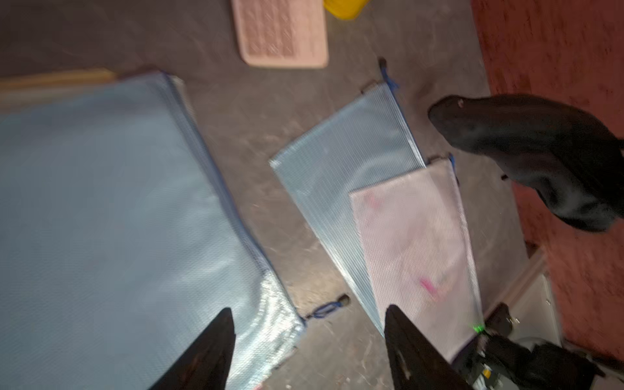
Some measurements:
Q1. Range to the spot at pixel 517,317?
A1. Roughly 50.5 cm.

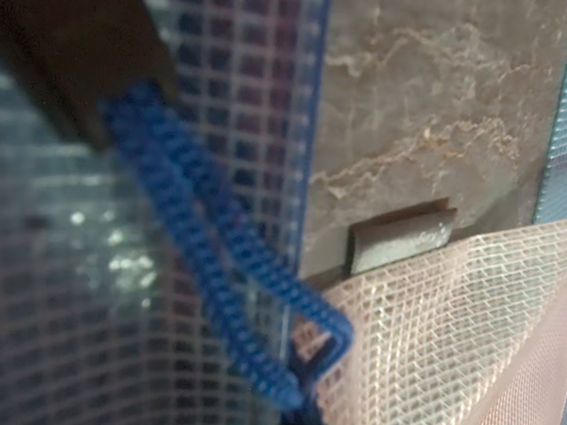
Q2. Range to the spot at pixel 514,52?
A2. Roughly 10.2 cm.

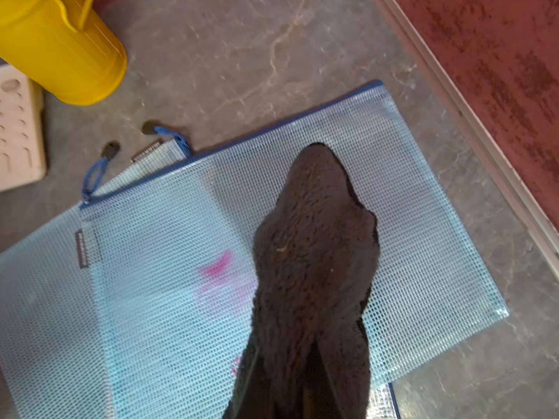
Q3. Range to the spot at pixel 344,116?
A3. Roughly 27.6 cm.

